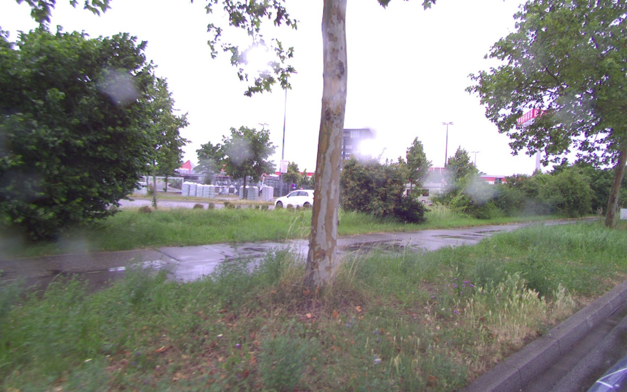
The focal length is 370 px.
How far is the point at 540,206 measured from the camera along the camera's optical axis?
29232 millimetres

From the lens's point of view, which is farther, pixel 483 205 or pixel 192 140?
pixel 483 205

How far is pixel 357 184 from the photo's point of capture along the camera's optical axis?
17.1 meters

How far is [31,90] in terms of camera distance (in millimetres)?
7739

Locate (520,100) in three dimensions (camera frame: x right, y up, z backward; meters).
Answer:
(8.64, 3.81, -15.74)

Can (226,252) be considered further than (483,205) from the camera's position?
No

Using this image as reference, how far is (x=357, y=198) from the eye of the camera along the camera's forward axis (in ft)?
56.3

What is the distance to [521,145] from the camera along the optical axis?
16966 millimetres

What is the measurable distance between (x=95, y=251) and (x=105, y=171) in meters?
1.77

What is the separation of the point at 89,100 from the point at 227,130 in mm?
28891

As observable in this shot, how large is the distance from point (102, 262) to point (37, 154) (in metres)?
2.85

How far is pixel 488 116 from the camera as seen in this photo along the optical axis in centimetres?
1408

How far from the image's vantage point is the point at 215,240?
10.3 meters

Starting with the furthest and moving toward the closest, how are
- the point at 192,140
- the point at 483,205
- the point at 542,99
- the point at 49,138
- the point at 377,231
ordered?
1. the point at 483,205
2. the point at 192,140
3. the point at 542,99
4. the point at 377,231
5. the point at 49,138

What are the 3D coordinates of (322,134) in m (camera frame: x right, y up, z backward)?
(0.10, 0.66, -4.18)

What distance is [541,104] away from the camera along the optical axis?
1586 cm

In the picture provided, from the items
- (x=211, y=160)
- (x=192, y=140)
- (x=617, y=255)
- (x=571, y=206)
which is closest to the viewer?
(x=617, y=255)

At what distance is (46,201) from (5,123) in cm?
186

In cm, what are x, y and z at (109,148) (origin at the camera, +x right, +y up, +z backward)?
(-430, 96, -785)

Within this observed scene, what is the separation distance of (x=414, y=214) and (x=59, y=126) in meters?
14.5

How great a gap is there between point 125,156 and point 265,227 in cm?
503

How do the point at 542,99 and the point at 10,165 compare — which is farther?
the point at 542,99

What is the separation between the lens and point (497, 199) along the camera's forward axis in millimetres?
25578
